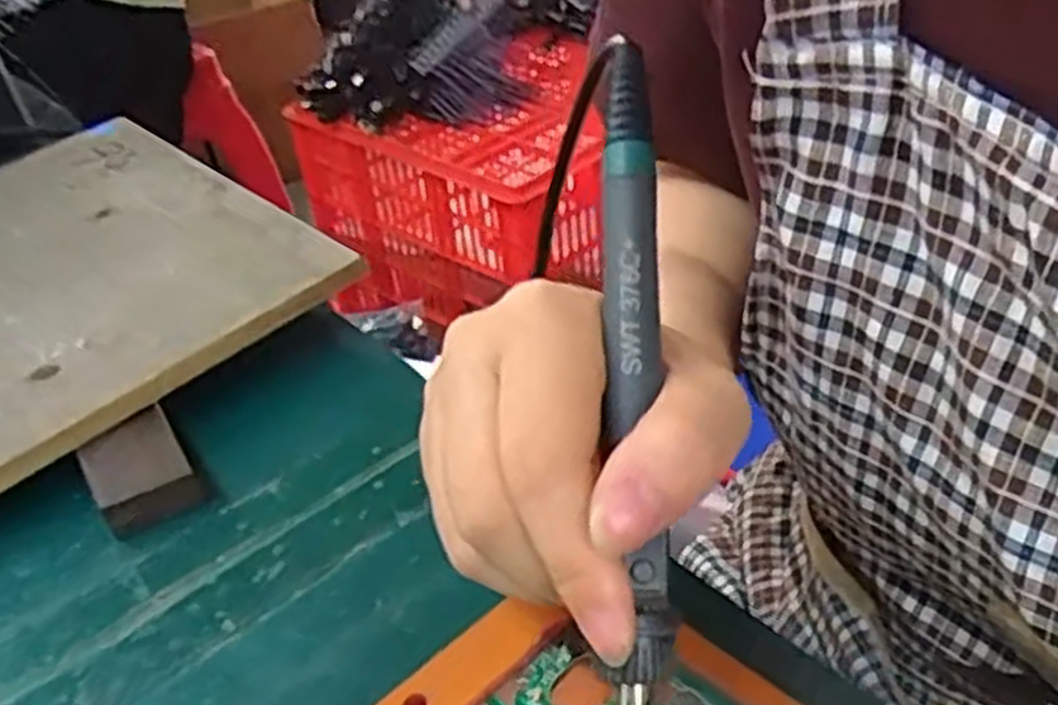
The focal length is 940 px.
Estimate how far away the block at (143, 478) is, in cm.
31.5
